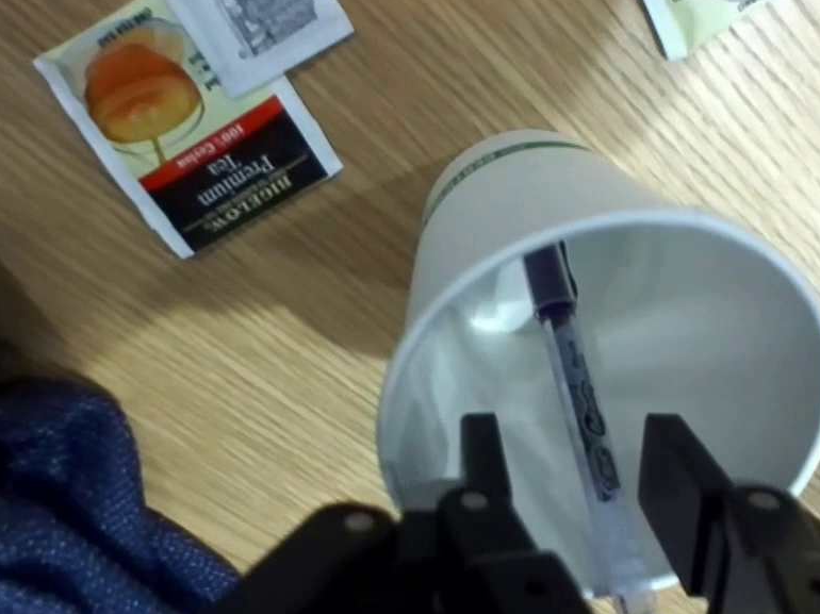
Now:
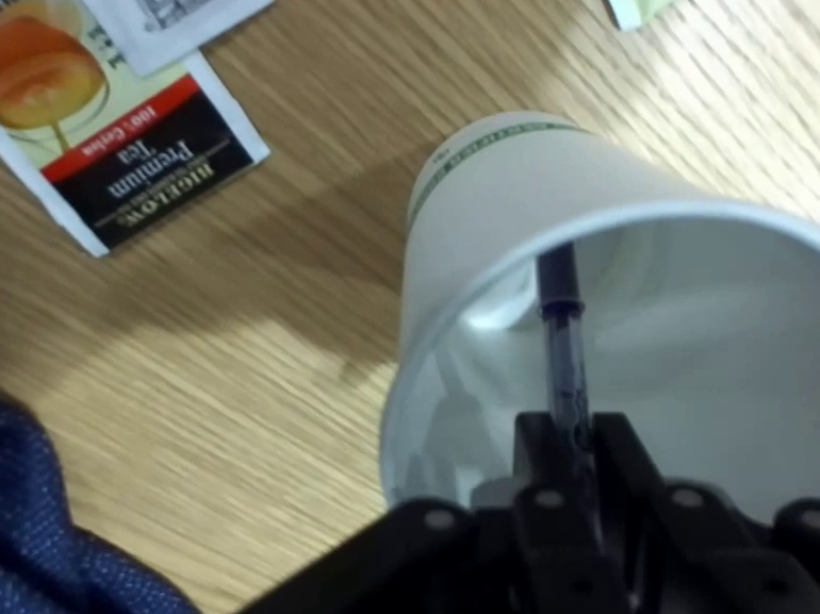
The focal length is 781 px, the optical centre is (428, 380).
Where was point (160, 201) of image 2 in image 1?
[242, 209]
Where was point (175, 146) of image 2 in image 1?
[258, 160]
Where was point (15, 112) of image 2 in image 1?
[120, 127]
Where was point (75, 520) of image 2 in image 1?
[147, 502]
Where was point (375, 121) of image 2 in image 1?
[439, 140]
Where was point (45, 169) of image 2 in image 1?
[143, 179]
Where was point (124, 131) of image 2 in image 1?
[214, 146]
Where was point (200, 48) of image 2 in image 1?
[286, 73]
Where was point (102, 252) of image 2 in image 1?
[188, 254]
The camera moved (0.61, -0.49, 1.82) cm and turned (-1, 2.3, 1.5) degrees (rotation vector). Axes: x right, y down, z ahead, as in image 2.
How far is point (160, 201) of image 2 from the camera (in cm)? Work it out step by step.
Match in image 1: (242, 209)
Lens distortion: small
Corrected for the turn = (242, 209) rotated by (1, -2.3, -1.5) degrees = (203, 198)
Parallax in x = 203 - 160 = 43 px
Pixels from centre = 203 - 428 = -225 px
Depth = (focal length × move right - pixels from centre × move ahead) / parallax = (781 × 0.61 - (-225) × 1.82) / 43 = (476.41 - (-409.5)) / 43 = 885.91 / 43 = 20.6 cm
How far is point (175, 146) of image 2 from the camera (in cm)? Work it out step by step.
Match in image 1: (258, 160)
Lens distortion: small
Corrected for the turn = (258, 160) rotated by (1, -2.3, -1.5) degrees = (218, 148)
Parallax in x = 218 - 175 = 43 px
Pixels from centre = 218 - 428 = -210 px
Depth = (focal length × move right - pixels from centre × move ahead) / parallax = (781 × 0.61 - (-210) × 1.82) / 43 = (476.41 - (-382.2)) / 43 = 858.61 / 43 = 20.0 cm
